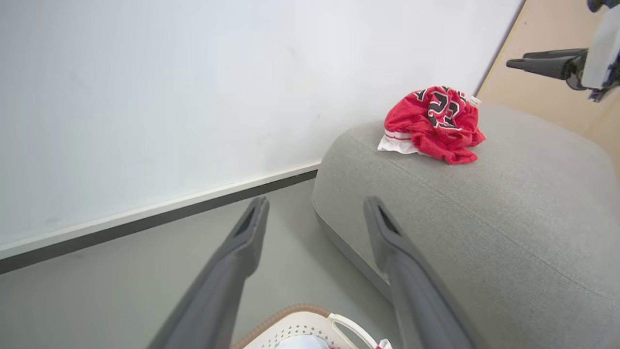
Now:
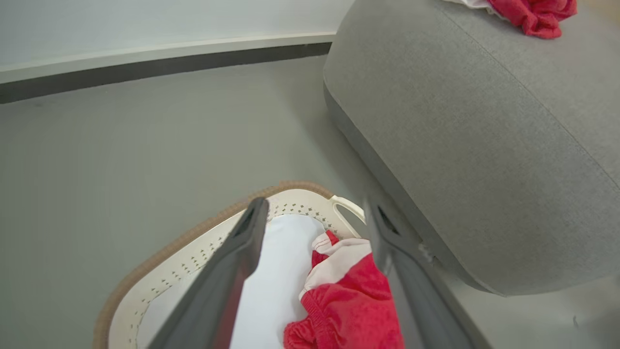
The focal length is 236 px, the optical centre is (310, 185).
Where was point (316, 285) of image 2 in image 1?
out of view
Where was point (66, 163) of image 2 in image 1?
[99, 307]
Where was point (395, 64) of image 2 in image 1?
[362, 195]
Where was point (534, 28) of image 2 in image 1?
[454, 159]
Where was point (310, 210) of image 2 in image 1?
[313, 329]
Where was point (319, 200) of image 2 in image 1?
[319, 320]
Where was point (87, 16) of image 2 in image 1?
[131, 186]
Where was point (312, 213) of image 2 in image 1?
[315, 332]
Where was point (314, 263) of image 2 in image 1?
out of view
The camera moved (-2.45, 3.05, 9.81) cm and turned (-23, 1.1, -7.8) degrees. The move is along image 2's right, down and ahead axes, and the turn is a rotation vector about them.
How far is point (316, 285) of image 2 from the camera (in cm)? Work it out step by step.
Match in image 1: out of view, so can't triangulate
Depth by eye ≈ 31.3 cm
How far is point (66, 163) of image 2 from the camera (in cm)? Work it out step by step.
Match in image 1: (99, 307)
Lens distortion: too large to triangulate
Depth by eye ≈ 38.2 cm
